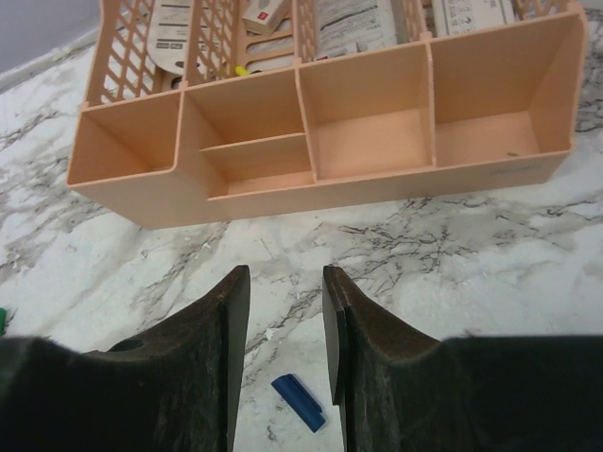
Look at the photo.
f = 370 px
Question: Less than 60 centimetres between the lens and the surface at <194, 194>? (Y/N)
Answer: Y

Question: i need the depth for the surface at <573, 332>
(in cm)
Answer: Approximately 22.7 centimetres

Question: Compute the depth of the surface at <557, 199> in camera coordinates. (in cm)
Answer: Approximately 25.6 centimetres

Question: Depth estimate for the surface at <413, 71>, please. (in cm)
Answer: Approximately 23.8 centimetres

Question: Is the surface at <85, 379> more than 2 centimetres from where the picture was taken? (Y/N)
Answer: Y

